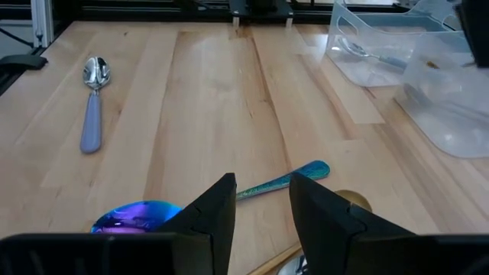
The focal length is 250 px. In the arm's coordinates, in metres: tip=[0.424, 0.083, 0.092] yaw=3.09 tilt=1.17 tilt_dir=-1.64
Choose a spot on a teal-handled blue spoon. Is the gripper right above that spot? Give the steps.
Teal-handled blue spoon: at (279, 183)
Spot straight below the gripper: (251, 268)
Error right in the image ≈ 0.026 m
Error up in the image ≈ 0.072 m
Image right, in the arm's axes = (cos(yaw), sin(yaw)) = (cos(3.09), sin(3.09)) = (-0.999, 0.052)
Image up, in the arm's axes = (-sin(yaw), cos(yaw)) = (-0.052, -0.999)
Move = error right · image right + error up · image up = 0.026 · (-0.999, 0.052) + 0.072 · (-0.052, -0.999) = (-0.030, -0.071) m
New position = tip + move = (0.424, 0.083) + (-0.030, -0.071) = (0.394, 0.012) m
Distance to move = √((-0.030)² + (-0.071)²) = 0.077 m
Lined up (within 0.02 m)? 0.077 ≥ 0.02, so no
